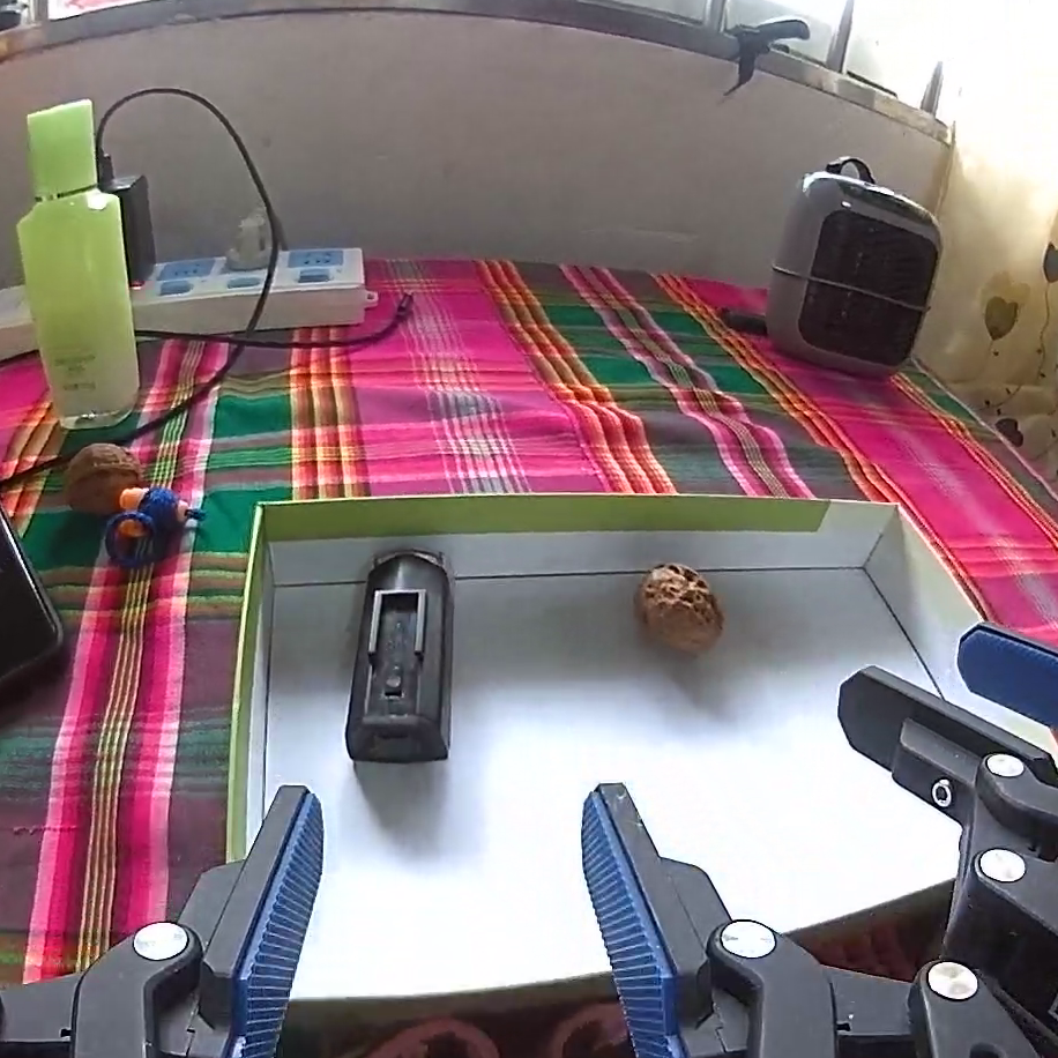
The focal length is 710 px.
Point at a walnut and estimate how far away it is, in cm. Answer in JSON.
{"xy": [679, 609], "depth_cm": 21.3}
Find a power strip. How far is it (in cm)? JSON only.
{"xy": [244, 283], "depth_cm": 37.4}
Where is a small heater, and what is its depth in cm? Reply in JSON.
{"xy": [856, 277], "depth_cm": 36.2}
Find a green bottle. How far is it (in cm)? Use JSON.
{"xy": [76, 277], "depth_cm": 24.9}
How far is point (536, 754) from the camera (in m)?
0.196
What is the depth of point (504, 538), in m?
0.231
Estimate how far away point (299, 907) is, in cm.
10.0
